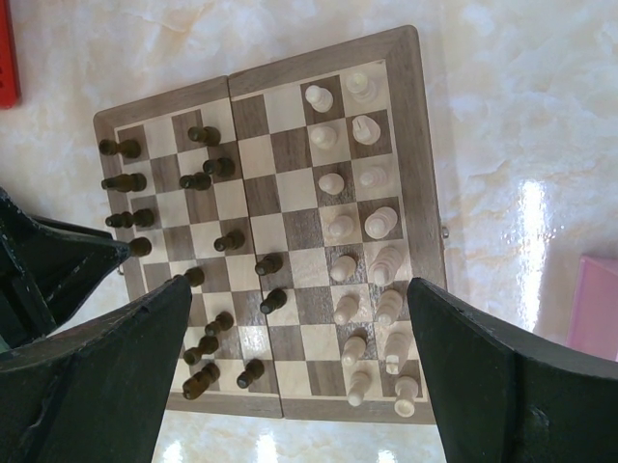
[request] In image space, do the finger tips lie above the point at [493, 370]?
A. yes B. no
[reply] A
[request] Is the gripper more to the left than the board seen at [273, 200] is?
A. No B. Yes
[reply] A
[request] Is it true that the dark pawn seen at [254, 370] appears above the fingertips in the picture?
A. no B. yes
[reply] A
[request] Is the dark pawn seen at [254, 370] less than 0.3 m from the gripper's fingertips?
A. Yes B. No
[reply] A
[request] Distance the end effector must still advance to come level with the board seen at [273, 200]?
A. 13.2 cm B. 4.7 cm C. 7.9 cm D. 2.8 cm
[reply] A
